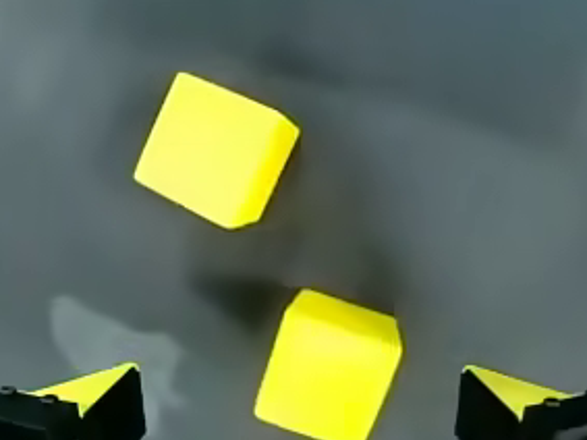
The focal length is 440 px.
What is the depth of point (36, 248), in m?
0.148
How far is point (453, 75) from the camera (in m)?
0.123
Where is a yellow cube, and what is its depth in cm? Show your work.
Position in the image: (216, 152)
Edges: (188, 209), (241, 96)
Span in pixels = sqrt((241 - 188)**2 + (209 - 96)**2) = 125 px
Physical span ~ 3.0 cm
Depth = focal length * physical span / span in pixels = 440 * 3.0 / 125 = 10.6 cm
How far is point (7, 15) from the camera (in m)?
0.149
